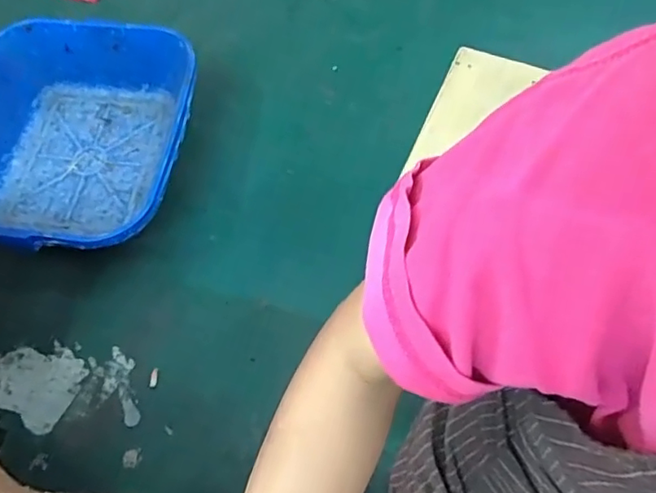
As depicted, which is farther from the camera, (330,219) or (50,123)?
(50,123)

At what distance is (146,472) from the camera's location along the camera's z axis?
1.072 m

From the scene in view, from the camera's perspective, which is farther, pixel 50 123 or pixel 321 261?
pixel 50 123

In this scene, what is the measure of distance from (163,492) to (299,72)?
110.3cm

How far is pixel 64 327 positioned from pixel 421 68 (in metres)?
1.237

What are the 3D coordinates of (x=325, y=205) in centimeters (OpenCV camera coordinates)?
(-0.5, -9.2, 124.3)

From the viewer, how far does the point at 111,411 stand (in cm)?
112.3

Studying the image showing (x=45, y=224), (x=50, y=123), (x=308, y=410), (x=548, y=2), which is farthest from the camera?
(x=548, y=2)

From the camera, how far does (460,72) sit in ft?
2.739

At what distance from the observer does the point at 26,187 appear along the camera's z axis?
1.334 metres

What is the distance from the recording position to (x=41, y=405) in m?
1.127

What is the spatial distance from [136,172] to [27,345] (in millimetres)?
465

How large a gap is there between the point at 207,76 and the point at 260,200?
42.4 cm

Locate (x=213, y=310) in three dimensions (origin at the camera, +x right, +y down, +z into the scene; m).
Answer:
(-0.252, 0.140, 1.221)

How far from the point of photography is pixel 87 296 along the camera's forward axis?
50.10 inches

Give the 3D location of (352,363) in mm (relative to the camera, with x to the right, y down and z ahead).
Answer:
(14, 67, 326)

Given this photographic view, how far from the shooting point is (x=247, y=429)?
3.670 ft

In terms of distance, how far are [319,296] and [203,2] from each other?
3.416 ft

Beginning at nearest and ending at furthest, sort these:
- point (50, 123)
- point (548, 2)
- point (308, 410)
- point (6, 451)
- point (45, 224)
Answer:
1. point (308, 410)
2. point (6, 451)
3. point (45, 224)
4. point (50, 123)
5. point (548, 2)

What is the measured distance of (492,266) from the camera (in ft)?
0.616

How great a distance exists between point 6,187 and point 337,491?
51.74 inches

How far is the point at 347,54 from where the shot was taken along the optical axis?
5.372ft

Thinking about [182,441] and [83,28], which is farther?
[83,28]
